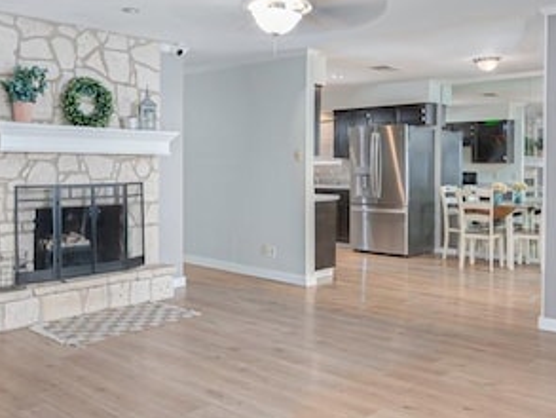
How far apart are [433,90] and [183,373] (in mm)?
6685

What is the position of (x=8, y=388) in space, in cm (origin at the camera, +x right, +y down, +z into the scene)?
(-156, 104, 350)

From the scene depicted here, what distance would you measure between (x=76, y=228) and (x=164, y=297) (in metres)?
1.06

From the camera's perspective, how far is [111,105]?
546cm

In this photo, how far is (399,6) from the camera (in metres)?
4.70

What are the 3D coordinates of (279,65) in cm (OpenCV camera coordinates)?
(1, -163, 689)

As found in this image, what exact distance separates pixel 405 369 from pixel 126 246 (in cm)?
299

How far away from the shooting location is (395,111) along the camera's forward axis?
30.8 feet

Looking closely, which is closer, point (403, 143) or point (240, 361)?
point (240, 361)

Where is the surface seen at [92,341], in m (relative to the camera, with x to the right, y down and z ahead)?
(-1.36, 0.96, 4.43)

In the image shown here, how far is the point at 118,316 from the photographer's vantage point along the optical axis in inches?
202

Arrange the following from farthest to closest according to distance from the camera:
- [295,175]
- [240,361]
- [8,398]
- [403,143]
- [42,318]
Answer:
[403,143] → [295,175] → [42,318] → [240,361] → [8,398]

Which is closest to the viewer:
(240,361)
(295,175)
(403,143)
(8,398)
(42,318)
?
(8,398)

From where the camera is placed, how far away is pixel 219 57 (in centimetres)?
694

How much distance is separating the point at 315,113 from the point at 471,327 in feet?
9.64

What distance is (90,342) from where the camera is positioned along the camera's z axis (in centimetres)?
439

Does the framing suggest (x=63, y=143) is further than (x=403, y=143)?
No

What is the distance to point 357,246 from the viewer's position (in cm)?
937

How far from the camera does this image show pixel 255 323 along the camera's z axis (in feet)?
16.6

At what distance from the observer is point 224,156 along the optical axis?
7578mm

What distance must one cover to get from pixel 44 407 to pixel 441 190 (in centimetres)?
679

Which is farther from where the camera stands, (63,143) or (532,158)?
(532,158)

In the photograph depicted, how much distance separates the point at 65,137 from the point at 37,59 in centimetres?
69
